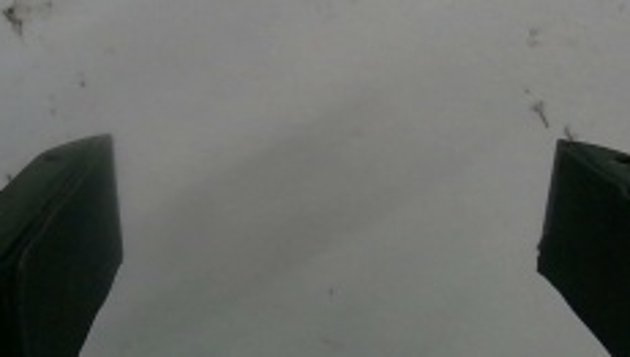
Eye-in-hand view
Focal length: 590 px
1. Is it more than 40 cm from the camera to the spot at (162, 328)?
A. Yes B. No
B
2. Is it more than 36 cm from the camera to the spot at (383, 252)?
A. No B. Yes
A
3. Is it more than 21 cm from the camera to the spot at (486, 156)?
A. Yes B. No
B
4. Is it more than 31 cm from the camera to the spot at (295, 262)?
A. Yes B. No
B
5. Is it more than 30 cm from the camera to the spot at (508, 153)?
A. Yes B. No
B
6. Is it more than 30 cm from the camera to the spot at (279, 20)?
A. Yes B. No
B
